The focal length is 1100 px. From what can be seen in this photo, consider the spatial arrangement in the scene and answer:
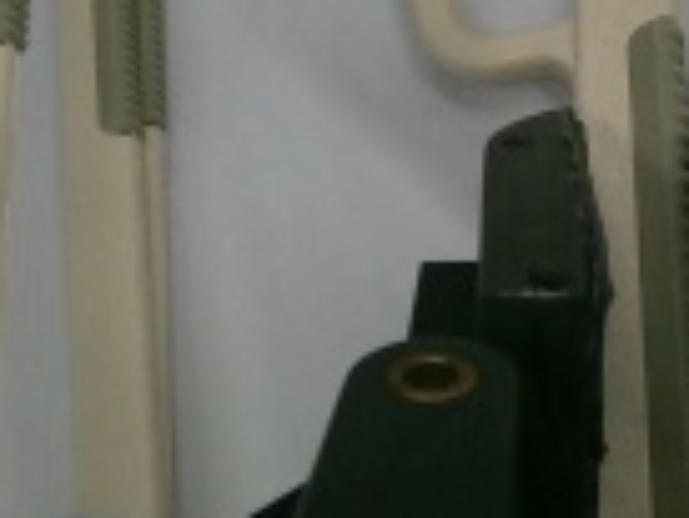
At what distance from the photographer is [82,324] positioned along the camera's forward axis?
0.170 m

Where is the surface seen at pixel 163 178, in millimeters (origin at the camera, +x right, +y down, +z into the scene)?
(-27, -13, 176)

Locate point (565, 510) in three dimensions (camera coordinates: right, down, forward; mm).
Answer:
(15, 17, 76)

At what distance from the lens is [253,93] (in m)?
0.180

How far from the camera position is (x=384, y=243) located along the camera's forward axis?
0.549 feet

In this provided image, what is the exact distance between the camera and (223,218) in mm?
173

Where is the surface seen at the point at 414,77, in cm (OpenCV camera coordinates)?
(1.2, -2.9, 17.6)

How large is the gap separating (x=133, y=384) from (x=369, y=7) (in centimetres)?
7.0

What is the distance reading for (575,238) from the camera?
7.9 centimetres

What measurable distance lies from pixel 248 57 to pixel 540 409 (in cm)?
11.9

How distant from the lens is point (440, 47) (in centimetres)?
17.4

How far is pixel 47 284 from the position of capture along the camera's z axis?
0.572 ft

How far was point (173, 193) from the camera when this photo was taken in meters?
0.176

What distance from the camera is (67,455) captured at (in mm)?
164

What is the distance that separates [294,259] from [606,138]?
0.271 feet
